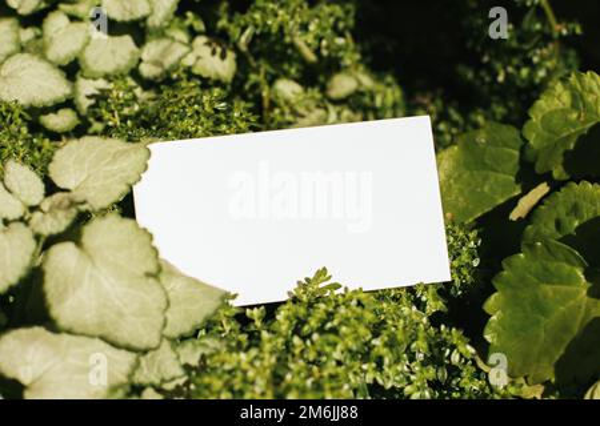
1. Not the pixel distance, the real one: how far is the green leaf seen at (107, 285) from the white rectangular card seen at (299, 207)?
Roughly 66 millimetres.
2. How far is pixel (410, 270) located from pixel (207, 107)?
Roughly 87 millimetres.
3. camera to the white rectangular card seen at (299, 207) distance pls
Roughly 304 millimetres.
